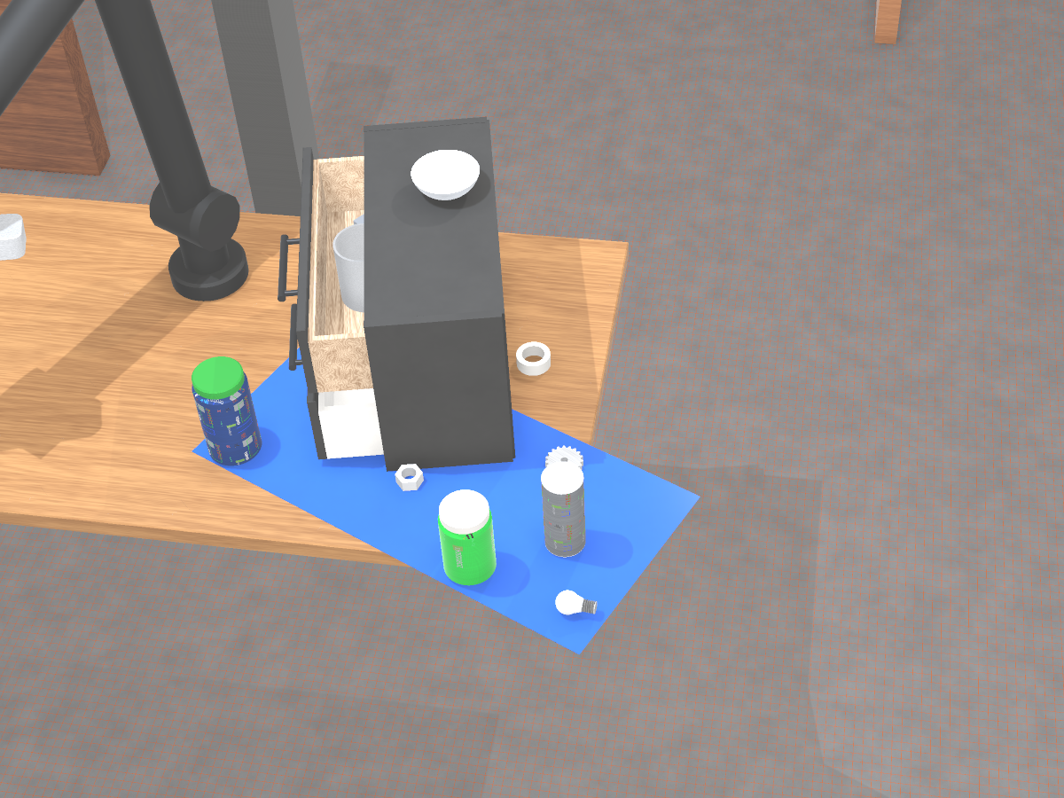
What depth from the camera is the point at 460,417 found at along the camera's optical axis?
2.288 meters

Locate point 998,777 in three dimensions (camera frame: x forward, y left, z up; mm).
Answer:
(2890, -772, -625)

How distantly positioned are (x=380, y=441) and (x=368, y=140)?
418 mm

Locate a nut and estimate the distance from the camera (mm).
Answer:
[406, 473], 2344 mm

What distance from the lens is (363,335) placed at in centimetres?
219.9

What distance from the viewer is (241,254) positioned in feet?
8.587

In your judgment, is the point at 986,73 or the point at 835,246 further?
the point at 986,73

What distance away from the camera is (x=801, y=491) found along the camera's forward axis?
10.904 ft

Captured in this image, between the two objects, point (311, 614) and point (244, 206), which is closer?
point (311, 614)

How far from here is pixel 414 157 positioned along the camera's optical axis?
2.379 metres

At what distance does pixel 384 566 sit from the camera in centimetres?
324.5

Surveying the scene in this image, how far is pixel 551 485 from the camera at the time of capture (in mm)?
2153

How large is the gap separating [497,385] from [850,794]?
1082 mm

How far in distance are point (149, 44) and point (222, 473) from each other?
1.887 ft

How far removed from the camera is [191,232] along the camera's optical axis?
250.2 centimetres

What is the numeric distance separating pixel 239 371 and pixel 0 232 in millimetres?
347

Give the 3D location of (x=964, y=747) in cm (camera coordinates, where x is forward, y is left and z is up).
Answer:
(293.1, -72.5, -58.5)

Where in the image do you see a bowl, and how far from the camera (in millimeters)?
(445,174), 2344 millimeters

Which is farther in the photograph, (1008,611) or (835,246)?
(835,246)
